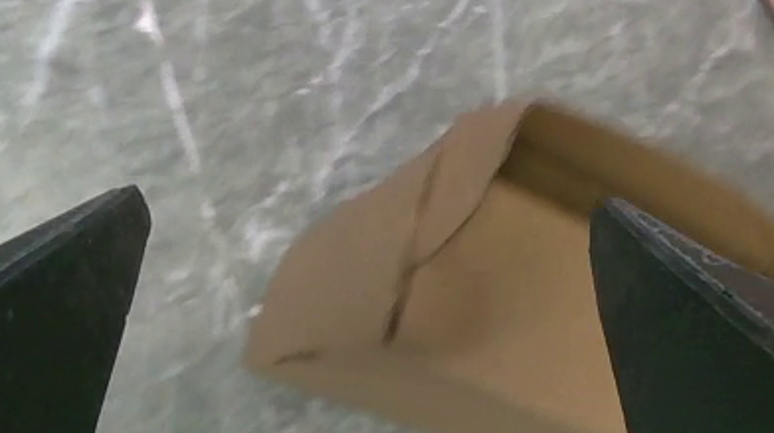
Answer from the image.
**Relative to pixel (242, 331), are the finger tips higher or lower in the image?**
higher

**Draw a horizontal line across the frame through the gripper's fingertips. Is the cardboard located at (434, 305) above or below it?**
below

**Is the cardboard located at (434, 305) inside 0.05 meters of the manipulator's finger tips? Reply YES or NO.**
NO

